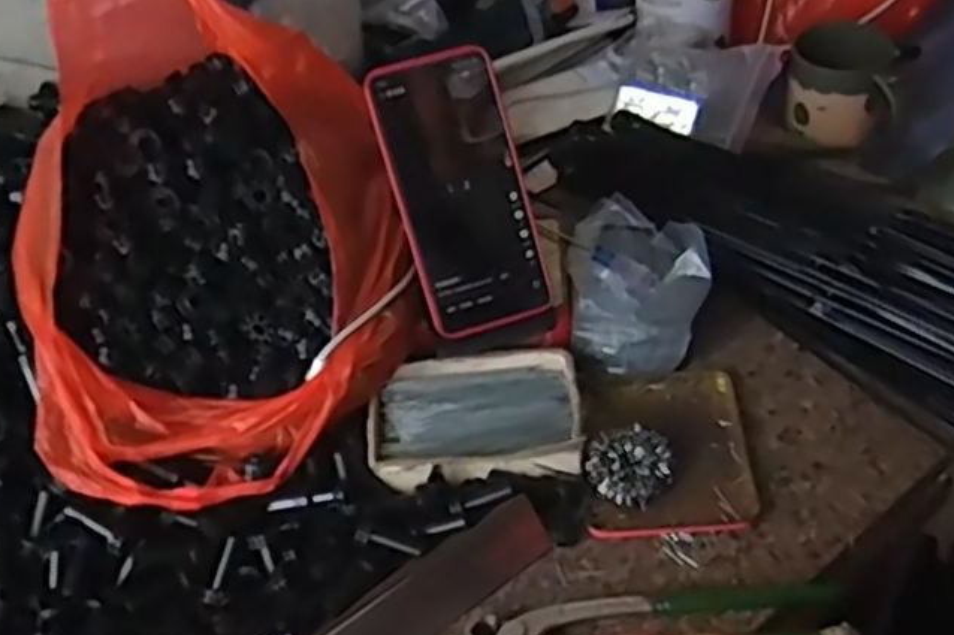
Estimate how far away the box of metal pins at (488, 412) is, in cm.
57.7
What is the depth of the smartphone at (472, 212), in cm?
56.5
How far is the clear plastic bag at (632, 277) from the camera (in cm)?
63.5
